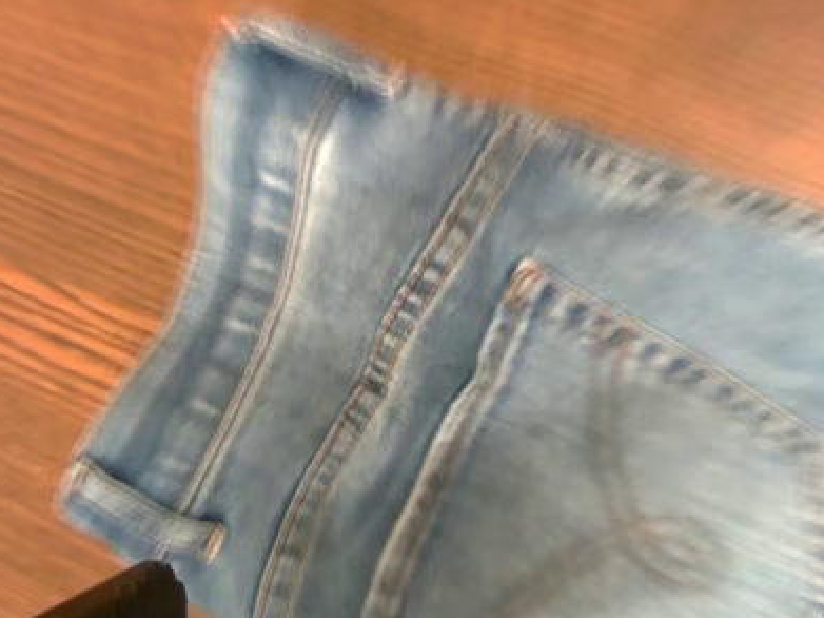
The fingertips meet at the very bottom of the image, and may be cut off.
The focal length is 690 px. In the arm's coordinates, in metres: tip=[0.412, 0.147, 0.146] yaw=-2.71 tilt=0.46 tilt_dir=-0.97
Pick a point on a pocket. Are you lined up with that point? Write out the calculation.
Pocket: at (610, 576)
Spot straight below the gripper: (543, 456)
Error right in the picture ≈ 0.024 m
Error up in the picture ≈ -0.042 m
Picture right, in the arm's axes = (cos(yaw), sin(yaw)) = (cos(-2.71), sin(-2.71)) = (-0.908, -0.418)
Picture up, in the arm's axes = (-sin(yaw), cos(yaw)) = (0.418, -0.908)
Move = error right · picture right + error up · picture up = 0.024 · (-0.908, -0.418) + (-0.042) · (0.418, -0.908) = (-0.039, 0.028) m
Goal = tip + move = (0.412, 0.147) + (-0.039, 0.028) = (0.373, 0.175) m
Length of the move = √((-0.039)² + 0.028²) = 0.048 m
Lined up (within 0.02 m)? 0.048 ≥ 0.02, so no
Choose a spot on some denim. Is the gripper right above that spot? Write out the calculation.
Denim: at (555, 399)
Spot straight below the gripper: (543, 456)
Error right in the picture ≈ 0.004 m
Error up in the picture ≈ 0.021 m
Picture right, in the arm's axes = (cos(yaw), sin(yaw)) = (cos(-2.71), sin(-2.71)) = (-0.908, -0.418)
Picture up, in the arm's axes = (-sin(yaw), cos(yaw)) = (0.418, -0.908)
Move = error right · picture right + error up · picture up = 0.004 · (-0.908, -0.418) + 0.021 · (0.418, -0.908) = (0.005, -0.021) m
Goal = tip + move = (0.412, 0.147) + (0.005, -0.021) = (0.417, 0.126) m
Length of the move = √(0.005² + (-0.021)²) = 0.022 m
Lined up (within 0.02 m)? 0.022 ≥ 0.02, so no
